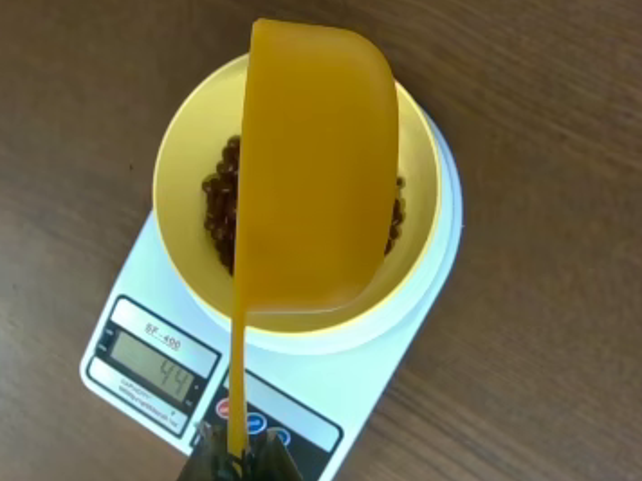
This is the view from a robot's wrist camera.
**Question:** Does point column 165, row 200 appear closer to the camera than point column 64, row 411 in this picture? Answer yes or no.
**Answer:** yes

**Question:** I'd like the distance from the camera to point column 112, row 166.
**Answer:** ~0.343 m

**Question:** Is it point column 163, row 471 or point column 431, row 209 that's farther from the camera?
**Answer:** point column 163, row 471

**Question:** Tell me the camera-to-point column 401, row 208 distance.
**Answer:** ~0.247 m

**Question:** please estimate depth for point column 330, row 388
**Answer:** ~0.295 m

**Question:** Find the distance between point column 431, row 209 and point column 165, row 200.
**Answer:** ~0.112 m

